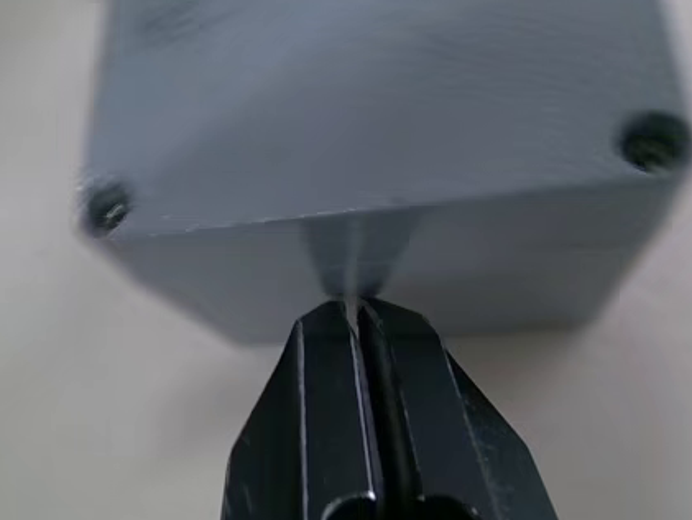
<question>What's the depth of point (434, 413) in this frame?
Options: 7.2 cm | 12.7 cm | 22.3 cm</question>
<answer>7.2 cm</answer>
<question>What depth would a depth sensor at the camera report for point (597, 150)?
Options: 7.2 cm | 11.2 cm | 17.4 cm</question>
<answer>7.2 cm</answer>
<question>Say the depth of point (130, 191).
Options: 5.6 cm | 8.5 cm | 2.4 cm | 3.7 cm</question>
<answer>8.5 cm</answer>
<question>From the camera's point of view, is point (350, 282) more than 7 cm away?
Options: No | Yes</question>
<answer>Yes</answer>
<question>Check: point (178, 208) nearer than 3.4 cm to camera?
Options: Yes | No</question>
<answer>No</answer>
<question>Can you estimate how far point (434, 413) is from point (344, 86)?
Options: 2.1 cm | 4.2 cm | 1.0 cm</question>
<answer>4.2 cm</answer>
<question>How far off is point (344, 193) from whoever took this picture?
Options: 34.8 cm | 21.1 cm | 7.7 cm | 12.8 cm</question>
<answer>7.7 cm</answer>
